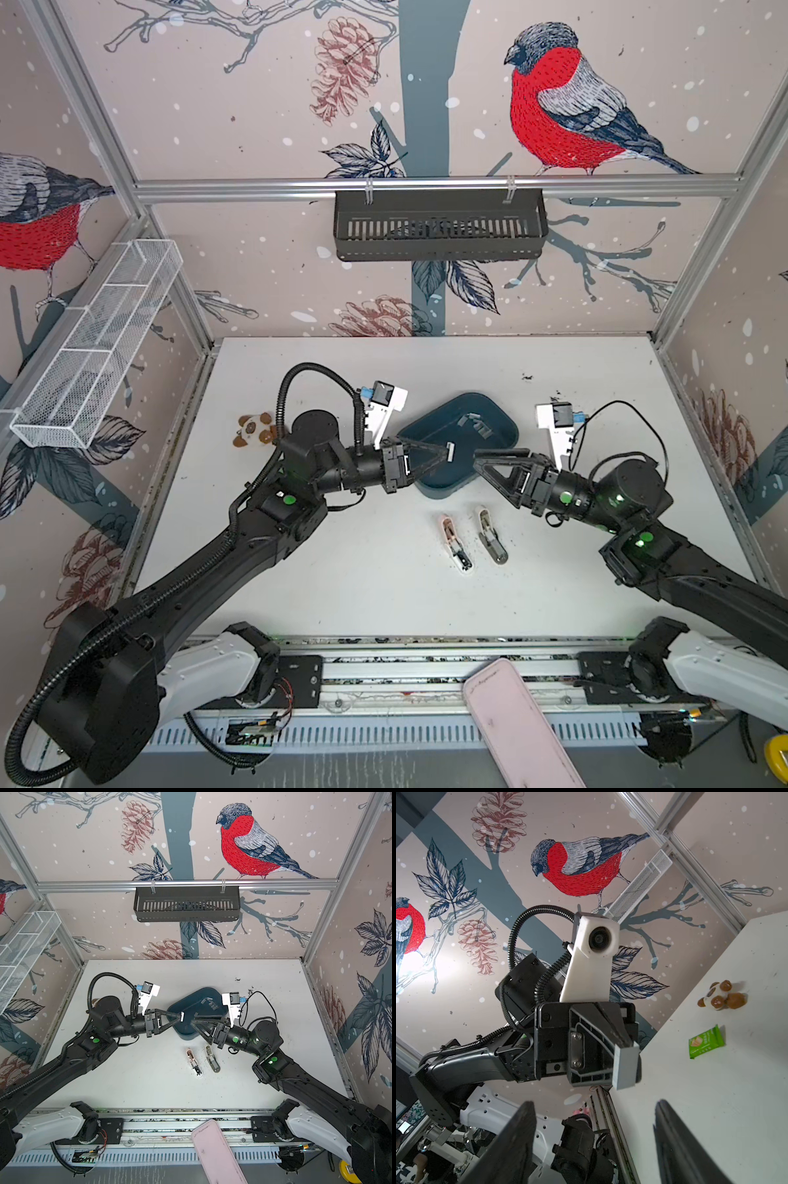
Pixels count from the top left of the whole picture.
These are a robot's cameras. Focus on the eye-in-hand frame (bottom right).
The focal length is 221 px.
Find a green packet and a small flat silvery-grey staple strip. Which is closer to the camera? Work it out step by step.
Green packet: pixel (706, 1043), depth ≈ 48.9 cm
Small flat silvery-grey staple strip: pixel (626, 1065), depth ≈ 12.5 cm
Compare the depths: 12.5 < 48.9
Closer to the camera: small flat silvery-grey staple strip
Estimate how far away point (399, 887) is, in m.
0.65
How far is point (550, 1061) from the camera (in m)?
0.20
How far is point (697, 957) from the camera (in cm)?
79.0
